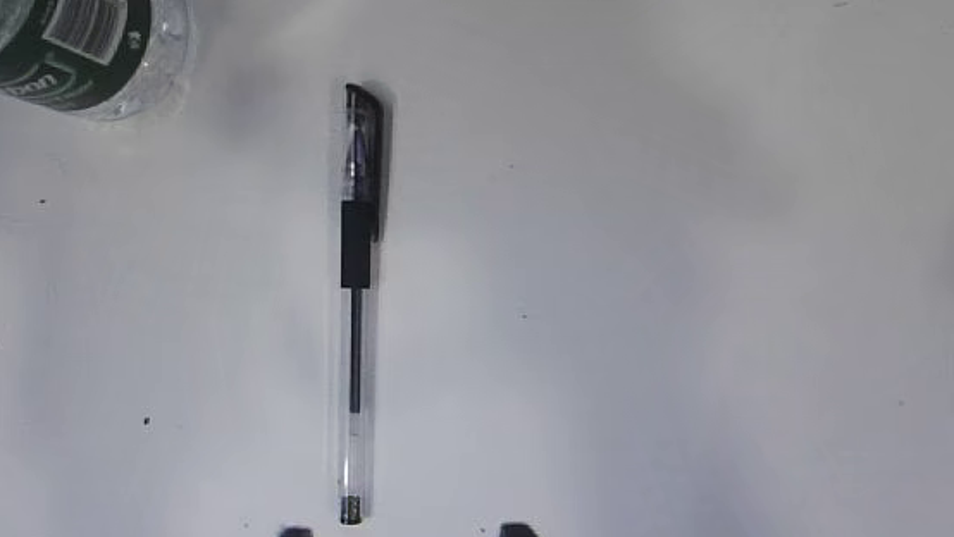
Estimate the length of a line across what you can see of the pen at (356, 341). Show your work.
Real size ≈ 15.1 cm
Opposite edges: (351, 524), (364, 90)
Size in pixels = √((364 - 351)² + (524 - 90)²) = 434 px
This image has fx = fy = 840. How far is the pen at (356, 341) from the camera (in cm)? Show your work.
Distance = focal length · real size / size in pixels = 840 · 15.1 / 434 = 29.2 cm
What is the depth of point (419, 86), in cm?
28.6
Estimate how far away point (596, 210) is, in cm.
27.3
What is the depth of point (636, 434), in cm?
27.6
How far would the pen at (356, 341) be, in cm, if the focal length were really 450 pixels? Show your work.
Distance = focal length · real size / size in pixels = 450 · 15.1 / 434 = 15.7 cm
